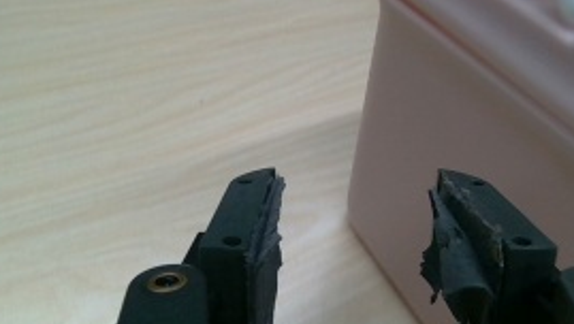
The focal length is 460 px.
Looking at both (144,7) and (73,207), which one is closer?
(73,207)

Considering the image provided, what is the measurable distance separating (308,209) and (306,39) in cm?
17.7

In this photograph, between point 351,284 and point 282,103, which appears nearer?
point 351,284

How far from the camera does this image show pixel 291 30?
15.11 inches

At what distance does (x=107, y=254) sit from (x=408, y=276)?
0.14m

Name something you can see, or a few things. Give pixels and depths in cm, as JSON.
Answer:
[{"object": "box wall", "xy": [560, 141], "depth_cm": 11.0}]

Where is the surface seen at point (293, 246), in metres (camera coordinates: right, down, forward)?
(0.004, 0.043, 0.232)

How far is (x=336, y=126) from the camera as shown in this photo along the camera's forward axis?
0.30 meters

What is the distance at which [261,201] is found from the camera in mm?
90

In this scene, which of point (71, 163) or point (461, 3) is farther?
point (71, 163)

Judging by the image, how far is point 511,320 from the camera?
0.240 feet

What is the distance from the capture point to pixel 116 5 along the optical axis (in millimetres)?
400

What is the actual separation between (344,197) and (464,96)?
129mm

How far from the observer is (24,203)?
0.807 feet

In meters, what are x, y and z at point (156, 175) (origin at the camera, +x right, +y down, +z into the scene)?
(-0.072, 0.008, 0.263)

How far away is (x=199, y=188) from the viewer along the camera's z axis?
258 millimetres

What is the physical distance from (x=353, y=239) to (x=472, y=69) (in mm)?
128

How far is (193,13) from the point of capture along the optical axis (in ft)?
1.30
